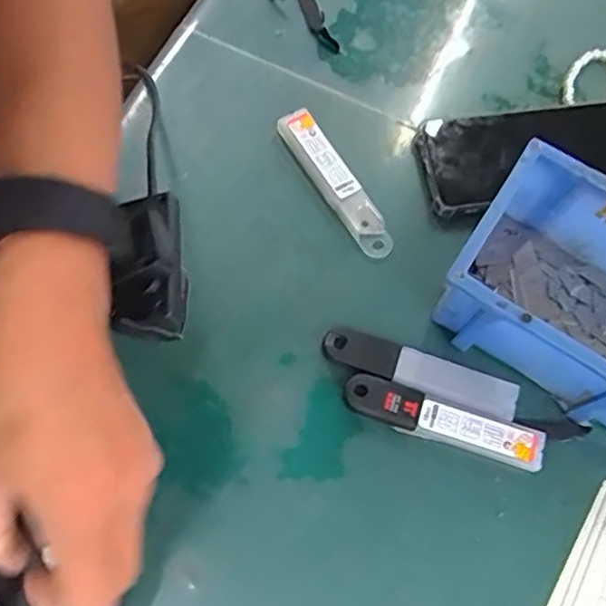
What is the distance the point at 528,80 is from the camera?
20.43 inches

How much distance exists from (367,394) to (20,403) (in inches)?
9.06

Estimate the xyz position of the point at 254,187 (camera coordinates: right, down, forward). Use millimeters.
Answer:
(-37, -86, 468)

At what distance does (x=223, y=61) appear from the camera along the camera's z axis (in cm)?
50.5

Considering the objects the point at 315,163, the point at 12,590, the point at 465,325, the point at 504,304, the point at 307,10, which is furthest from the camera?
the point at 307,10

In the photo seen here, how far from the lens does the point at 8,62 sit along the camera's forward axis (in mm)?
268

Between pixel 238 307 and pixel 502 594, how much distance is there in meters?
0.243

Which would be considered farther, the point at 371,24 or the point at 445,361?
the point at 371,24

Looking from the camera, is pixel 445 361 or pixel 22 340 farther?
pixel 445 361

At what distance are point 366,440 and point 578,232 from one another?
20.0cm

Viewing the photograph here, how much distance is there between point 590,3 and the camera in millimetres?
564

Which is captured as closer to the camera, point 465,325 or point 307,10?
point 465,325

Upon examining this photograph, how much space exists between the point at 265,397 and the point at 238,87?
255 millimetres

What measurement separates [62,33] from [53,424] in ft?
0.558

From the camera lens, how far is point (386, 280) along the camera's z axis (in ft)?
1.439

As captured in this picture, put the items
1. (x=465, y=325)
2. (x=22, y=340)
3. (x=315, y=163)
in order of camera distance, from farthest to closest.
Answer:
1. (x=315, y=163)
2. (x=465, y=325)
3. (x=22, y=340)

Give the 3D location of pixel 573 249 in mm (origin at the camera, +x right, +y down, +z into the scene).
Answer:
(188, -37, 438)

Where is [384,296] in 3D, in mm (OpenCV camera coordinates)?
(56, -4, 432)

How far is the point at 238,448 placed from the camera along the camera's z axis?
0.384m

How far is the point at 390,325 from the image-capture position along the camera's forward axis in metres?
0.421

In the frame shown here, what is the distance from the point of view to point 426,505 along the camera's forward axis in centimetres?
38.2

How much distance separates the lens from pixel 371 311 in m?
0.427

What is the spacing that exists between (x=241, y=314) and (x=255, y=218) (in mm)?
79
